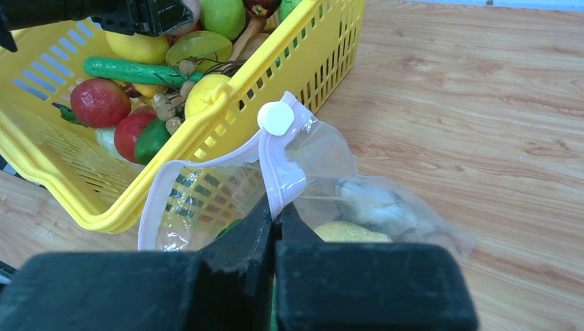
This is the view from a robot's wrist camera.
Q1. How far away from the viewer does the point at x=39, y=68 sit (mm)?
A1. 387 mm

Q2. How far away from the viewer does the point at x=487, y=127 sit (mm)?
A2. 443 mm

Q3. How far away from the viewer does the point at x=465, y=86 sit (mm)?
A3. 478 mm

